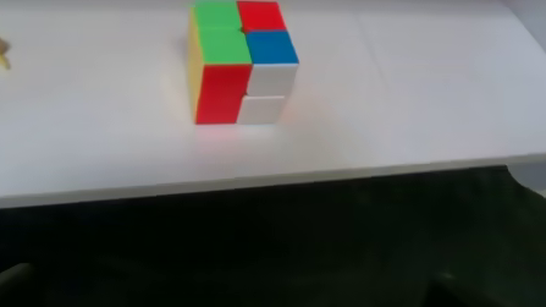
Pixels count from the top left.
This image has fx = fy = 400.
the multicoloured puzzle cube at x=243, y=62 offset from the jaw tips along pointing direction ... 12.3 cm
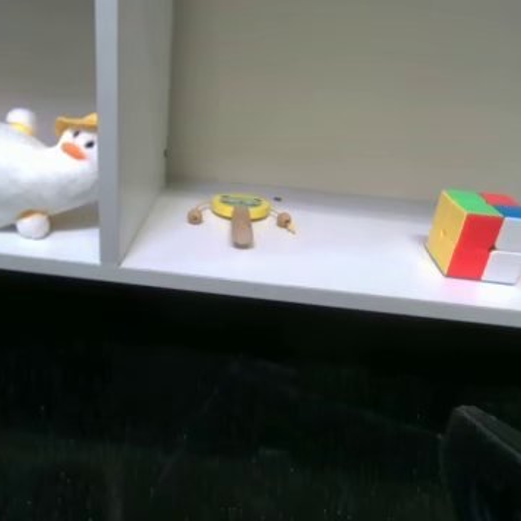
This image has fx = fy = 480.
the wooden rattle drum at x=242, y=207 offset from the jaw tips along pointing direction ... 30.4 cm
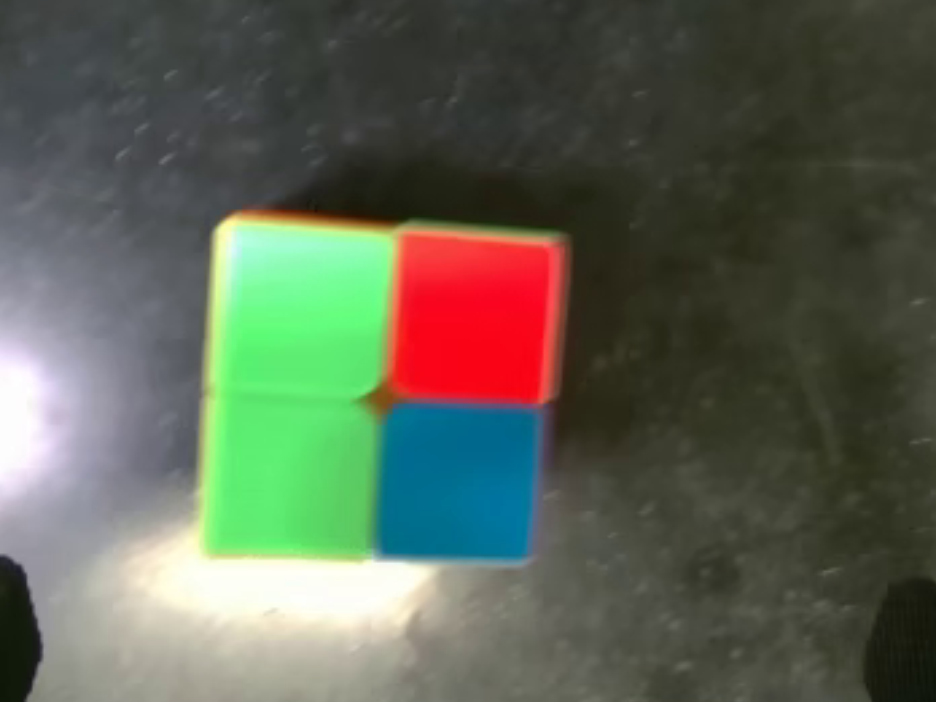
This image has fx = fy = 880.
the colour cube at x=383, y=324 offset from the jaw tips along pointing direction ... 3.9 cm
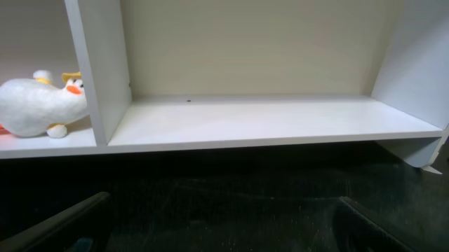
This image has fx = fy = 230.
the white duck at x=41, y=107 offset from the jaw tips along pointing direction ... 18.4 cm
